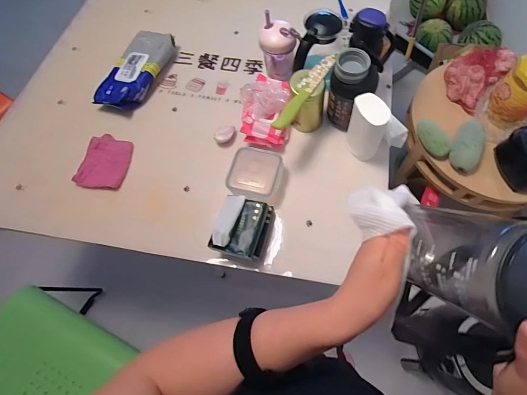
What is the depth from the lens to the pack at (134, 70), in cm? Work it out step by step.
Opposite edges: (165, 33), (111, 107)
True size across the view ≈ 25.0 cm
Apparent size = √((165 - 111)² + (107 - 33)²) = 92 px
Focal length ≈ 310 px
Depth = focal length · true size / apparent size = 310 · 25.0 / 92 = 84.2 cm
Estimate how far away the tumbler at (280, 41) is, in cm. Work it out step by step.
Opposite edges: (281, 20), (272, 79)
True size across the view ≈ 15.6 cm
Apparent size = √((281 - 272)² + (79 - 20)²) = 60 px
Depth = focal length · true size / apparent size = 310 · 15.6 / 60 = 80.6 cm
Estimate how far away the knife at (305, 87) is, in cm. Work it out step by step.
Opposite edges: (336, 55), (271, 127)
True size across the view ≈ 21.2 cm
Apparent size = √((336 - 271)² + (127 - 55)²) = 97 px
Depth = focal length · true size / apparent size = 310 · 21.2 / 97 = 67.8 cm
